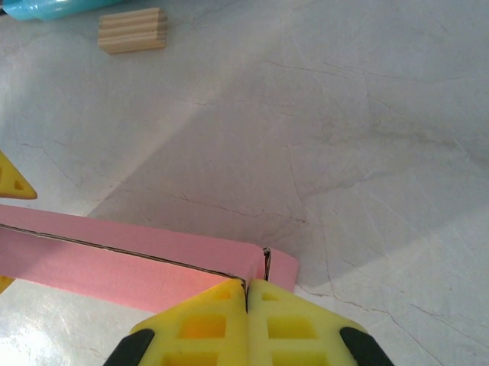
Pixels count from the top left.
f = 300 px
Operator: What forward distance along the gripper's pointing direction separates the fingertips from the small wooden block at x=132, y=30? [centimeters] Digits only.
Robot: 21.9
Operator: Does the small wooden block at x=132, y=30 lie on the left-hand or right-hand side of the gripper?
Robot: left
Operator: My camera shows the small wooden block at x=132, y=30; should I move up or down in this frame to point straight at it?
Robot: up
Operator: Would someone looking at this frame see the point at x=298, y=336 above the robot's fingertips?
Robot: no
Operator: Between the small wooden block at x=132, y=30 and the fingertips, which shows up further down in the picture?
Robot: the fingertips
